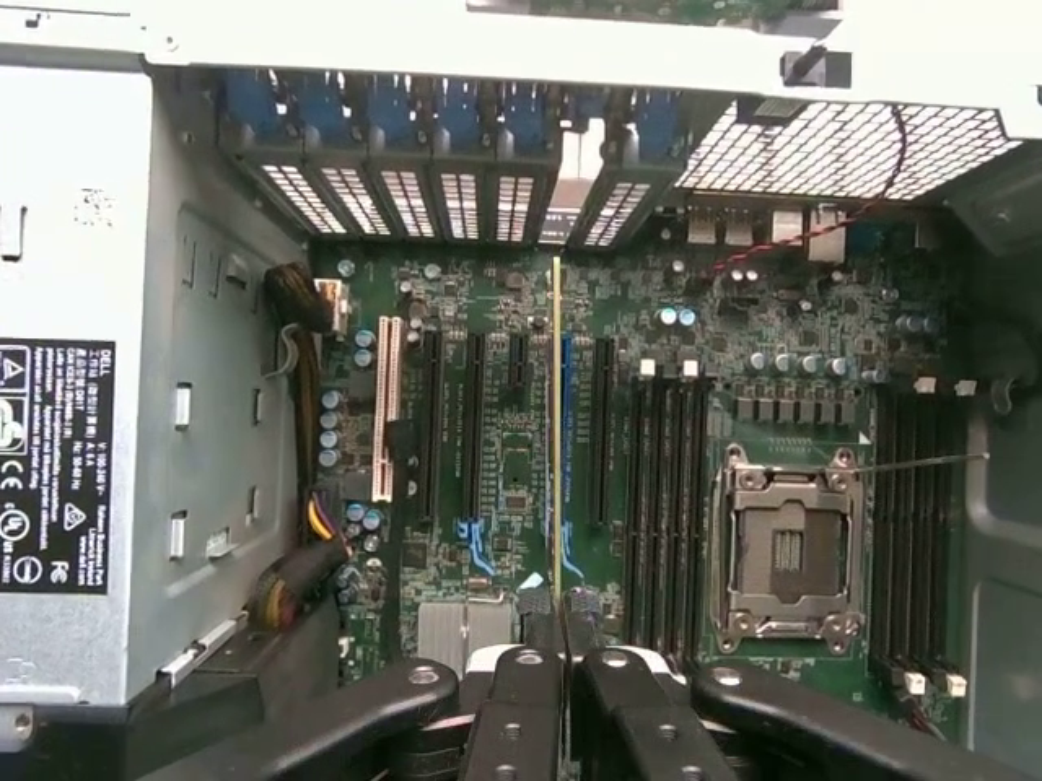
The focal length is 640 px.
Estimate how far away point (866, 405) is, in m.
0.319
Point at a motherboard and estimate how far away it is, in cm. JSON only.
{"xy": [739, 397], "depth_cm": 31.5}
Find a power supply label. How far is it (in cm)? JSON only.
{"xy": [56, 383], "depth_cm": 16.1}
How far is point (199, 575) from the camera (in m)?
0.203
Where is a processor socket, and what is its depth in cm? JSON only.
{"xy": [787, 521], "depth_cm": 31.2}
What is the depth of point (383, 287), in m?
0.310
